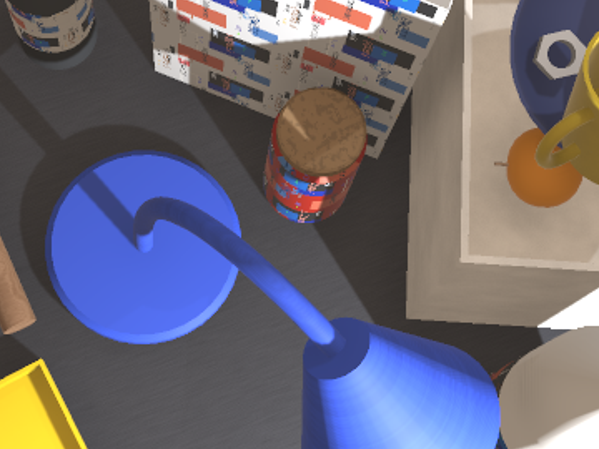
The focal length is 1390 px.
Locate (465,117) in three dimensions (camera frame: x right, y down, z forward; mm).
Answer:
(100, -65, 844)

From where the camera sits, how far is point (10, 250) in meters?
1.028

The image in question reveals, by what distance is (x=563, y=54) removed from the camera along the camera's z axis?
102.1 cm

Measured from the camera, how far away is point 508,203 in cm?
106.0

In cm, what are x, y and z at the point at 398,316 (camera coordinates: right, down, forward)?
(7.3, 6.8, 103.9)

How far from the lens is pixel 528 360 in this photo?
832 mm

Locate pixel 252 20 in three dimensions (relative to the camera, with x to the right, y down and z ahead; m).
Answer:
(-0.030, -0.130, 0.886)

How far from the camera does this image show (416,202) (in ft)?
3.340

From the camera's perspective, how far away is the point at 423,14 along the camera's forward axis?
776 millimetres

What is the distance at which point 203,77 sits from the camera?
103.5cm

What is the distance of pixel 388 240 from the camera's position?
1050mm

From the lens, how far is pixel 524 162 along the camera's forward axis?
3.328 feet
